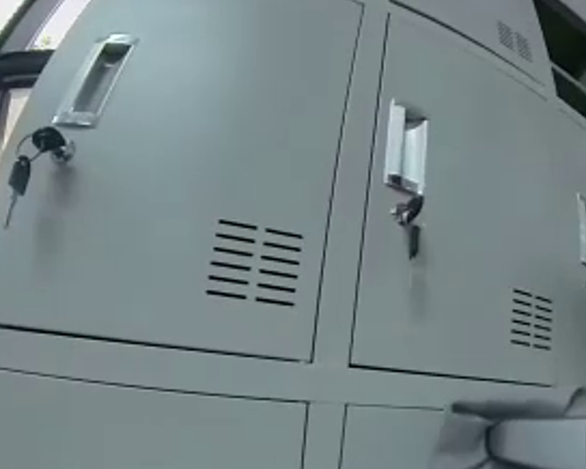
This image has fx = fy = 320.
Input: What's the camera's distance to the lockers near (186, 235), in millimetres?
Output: About 253 mm.
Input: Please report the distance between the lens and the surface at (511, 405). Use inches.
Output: About 5.8 in.
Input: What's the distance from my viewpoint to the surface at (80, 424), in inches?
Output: About 7.5 in.
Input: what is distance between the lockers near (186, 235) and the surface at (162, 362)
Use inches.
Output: About 3.7 in.
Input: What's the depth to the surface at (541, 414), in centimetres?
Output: About 13.4 cm.
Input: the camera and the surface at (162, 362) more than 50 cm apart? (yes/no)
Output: No.
